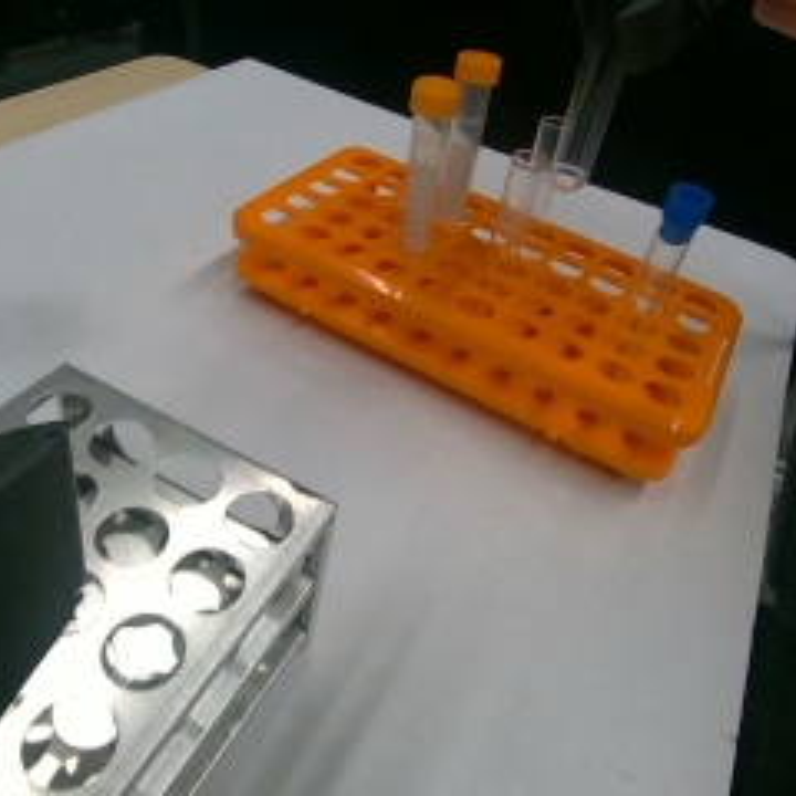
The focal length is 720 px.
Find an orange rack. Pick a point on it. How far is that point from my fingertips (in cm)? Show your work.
Where the fingertips would meet: pixel (419, 446), depth ≈ 11.4 cm
Orange rack: pixel (495, 316), depth ≈ 32.9 cm
Ahead = object depth - fingertip depth = 32.9 - 11.4 = 21.5 cm
Right of the fingertips ≈ 5.3 cm
Down from the fingertips ≈ -4.5 cm
Total distance = √(ahead² + right² + down²) = √(21.5² + 5.3² + (-4.5)²) = 22.6 cm
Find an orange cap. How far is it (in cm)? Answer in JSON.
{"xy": [432, 91], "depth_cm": 30.1}
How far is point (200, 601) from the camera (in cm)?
17.6
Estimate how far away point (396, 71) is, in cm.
113.2
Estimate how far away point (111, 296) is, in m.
0.374
